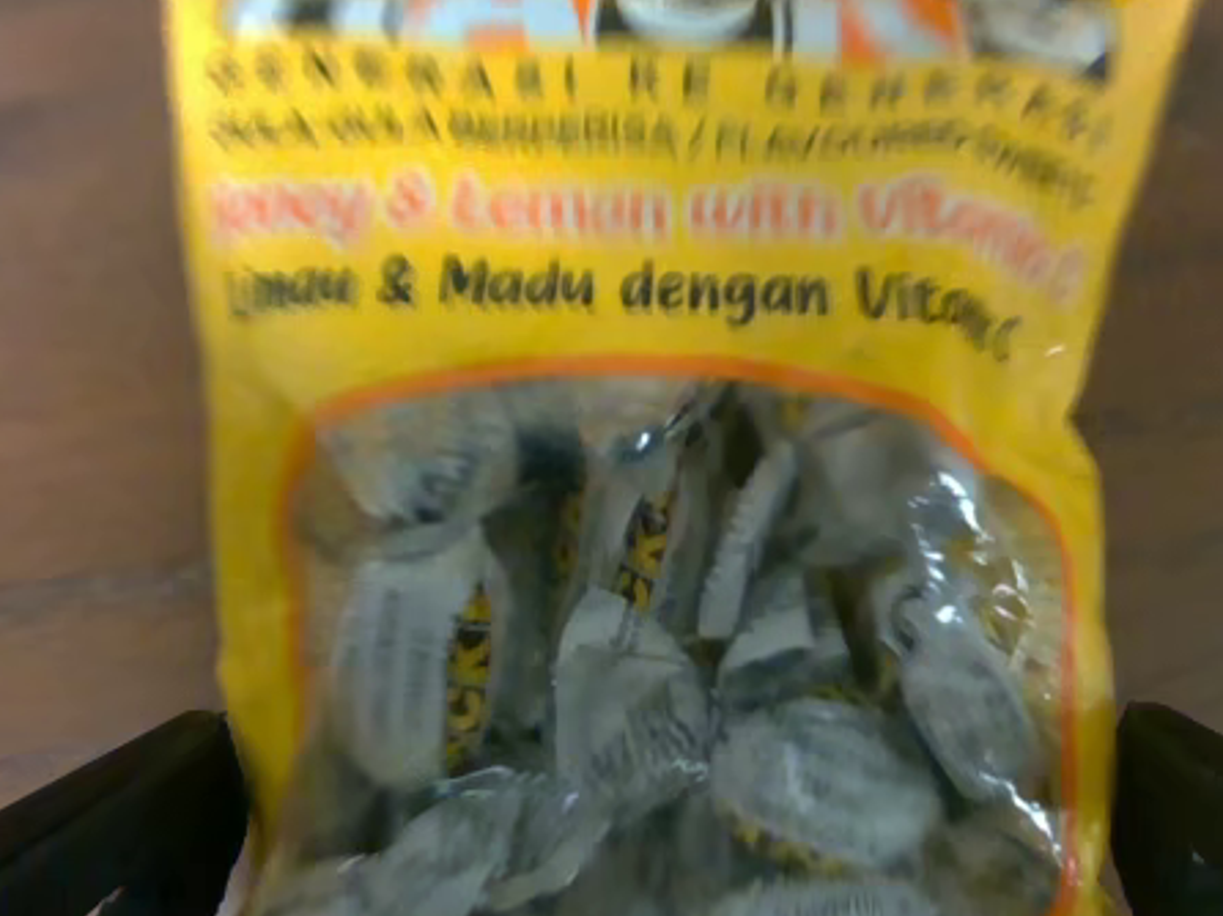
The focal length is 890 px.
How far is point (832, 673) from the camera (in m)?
0.082
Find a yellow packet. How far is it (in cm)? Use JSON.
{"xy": [651, 226], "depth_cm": 8.3}
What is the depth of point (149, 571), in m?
0.109
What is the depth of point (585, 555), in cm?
8.3
